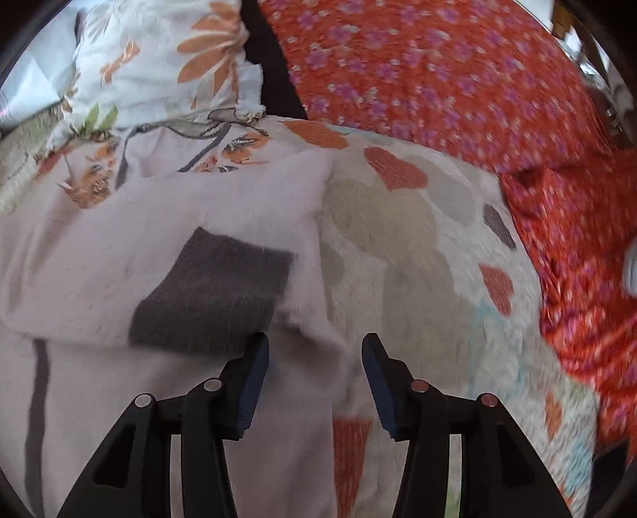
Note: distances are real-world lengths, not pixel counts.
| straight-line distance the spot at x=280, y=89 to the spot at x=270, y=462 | 44.7 cm |
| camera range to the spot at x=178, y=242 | 13.4 cm |
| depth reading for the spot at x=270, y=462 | 9.7 cm |
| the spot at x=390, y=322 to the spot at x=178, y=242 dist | 15.2 cm |
